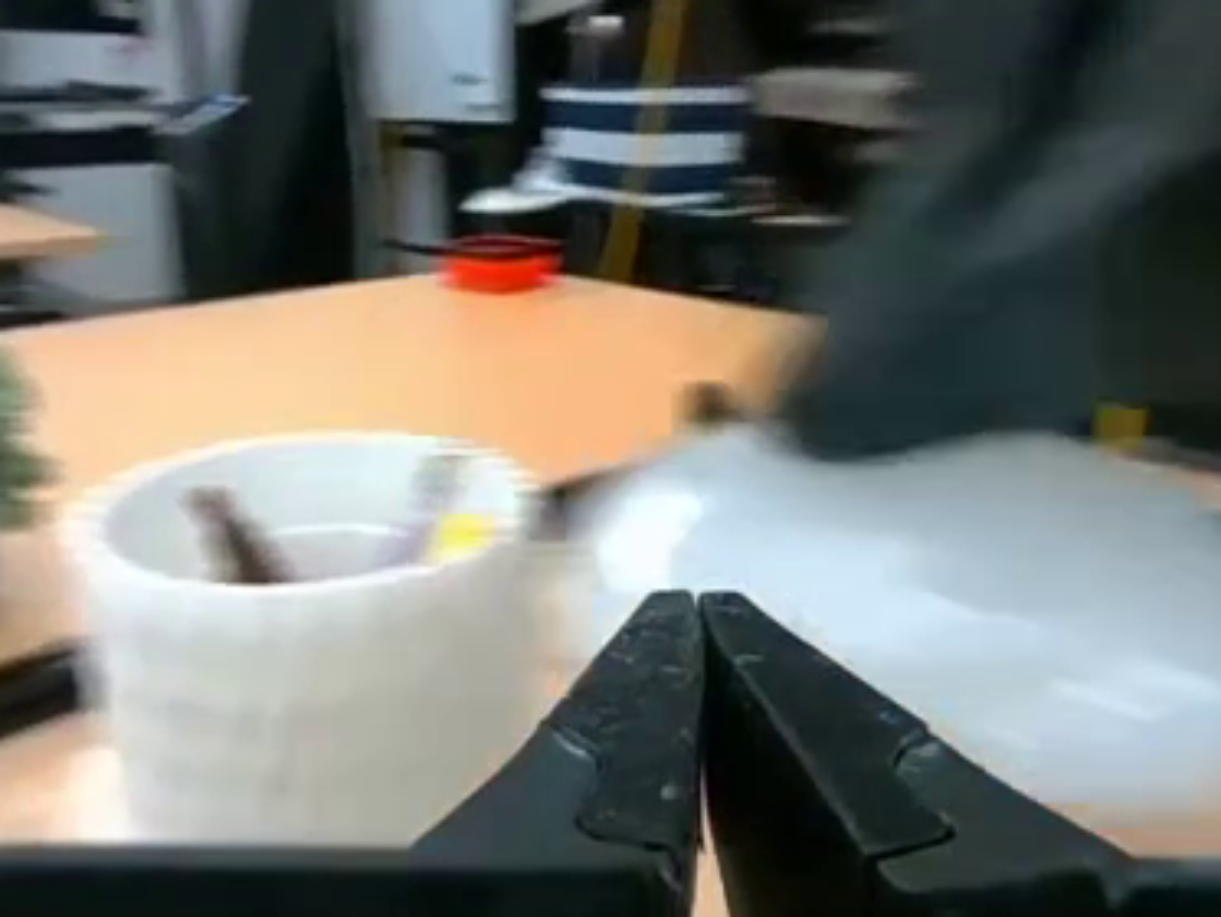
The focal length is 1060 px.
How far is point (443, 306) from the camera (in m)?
1.21
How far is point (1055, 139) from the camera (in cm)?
15.6
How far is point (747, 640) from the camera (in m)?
0.09
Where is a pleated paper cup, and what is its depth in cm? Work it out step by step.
Pixel: (315, 705)
Edges: (85, 651), (533, 632)
Span in the image = sqrt((533 - 85)**2 + (651 - 632)**2) = 448 px
Real span ~ 11.2 cm
Depth = focal length * real span / span in the image = 1060 * 11.2 / 448 = 26.5 cm
